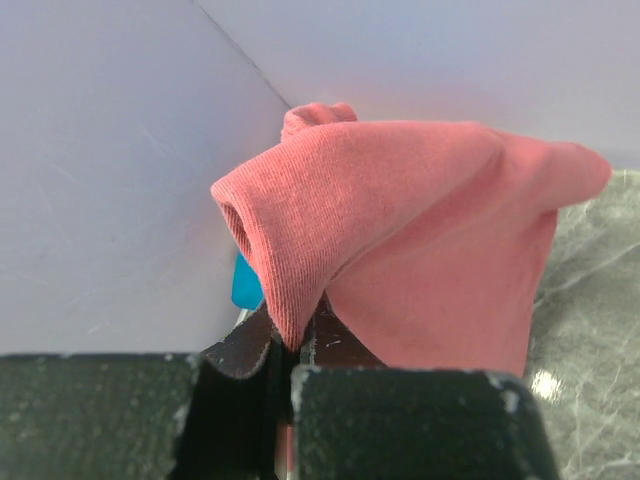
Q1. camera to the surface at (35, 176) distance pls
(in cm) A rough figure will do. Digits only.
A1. 36

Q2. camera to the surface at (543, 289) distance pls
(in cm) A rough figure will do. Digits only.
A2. 37

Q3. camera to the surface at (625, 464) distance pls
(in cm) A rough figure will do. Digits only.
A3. 30

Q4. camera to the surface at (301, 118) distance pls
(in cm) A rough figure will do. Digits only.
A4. 12

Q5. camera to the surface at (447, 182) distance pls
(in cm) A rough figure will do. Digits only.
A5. 15

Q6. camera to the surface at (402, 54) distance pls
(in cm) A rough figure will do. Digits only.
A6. 36

